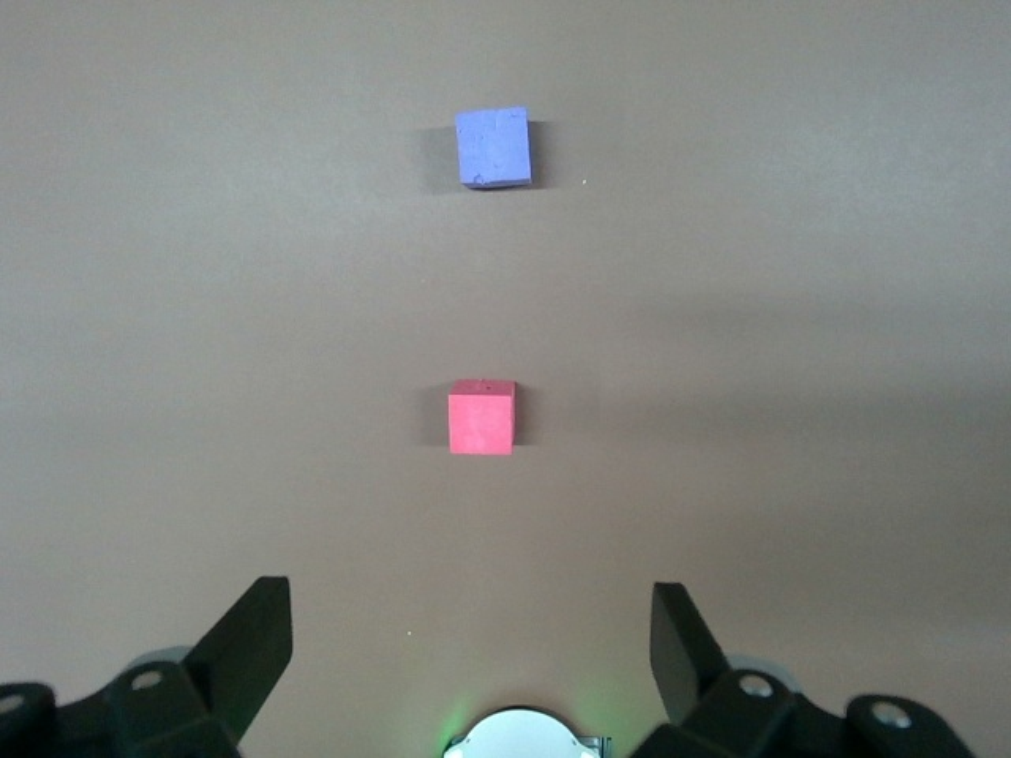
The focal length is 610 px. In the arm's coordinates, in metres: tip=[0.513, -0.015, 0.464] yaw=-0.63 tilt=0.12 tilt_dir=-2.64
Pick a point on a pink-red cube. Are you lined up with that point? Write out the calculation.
Pink-red cube: at (482, 403)
Spot straight below the gripper: (523, 356)
Error right in the image ~ -0.038 m
Error up in the image ~ -0.035 m
Image right, in the arm's axes = (cos(yaw), sin(yaw)) = (cos(-0.63), sin(-0.63)) = (0.808, -0.589)
Image up, in the arm's axes = (-sin(yaw), cos(yaw)) = (0.589, 0.808)
Move = error right * image right + error up * image up = -0.038 * (0.808, -0.589) + (-0.035) * (0.589, 0.808) = (-0.051, -0.006) m
Target = tip + move = (0.513, -0.015) + (-0.051, -0.006) = (0.462, -0.021) m
Distance to move = sqrt((-0.051)**2 + (-0.006)**2) = 0.051 m
Lined up (within 0.02 m)? 0.051 >= 0.02, so no
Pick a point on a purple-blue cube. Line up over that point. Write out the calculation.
Purple-blue cube: at (493, 141)
Spot straight below the gripper: (523, 356)
Error right in the image ~ -0.019 m
Error up in the image ~ 0.196 m
Image right, in the arm's axes = (cos(yaw), sin(yaw)) = (cos(-0.63), sin(-0.63)) = (0.808, -0.589)
Image up, in the arm's axes = (-sin(yaw), cos(yaw)) = (0.589, 0.808)
Move = error right * image right + error up * image up = -0.019 * (0.808, -0.589) + 0.196 * (0.589, 0.808) = (0.100, 0.170) m
Target = tip + move = (0.513, -0.015) + (0.100, 0.170) = (0.613, 0.155) m
Distance to move = sqrt(0.100**2 + 0.170**2) = 0.197 m
Lined up to begin with (within 0.02 m)? 0.197 >= 0.02, so no
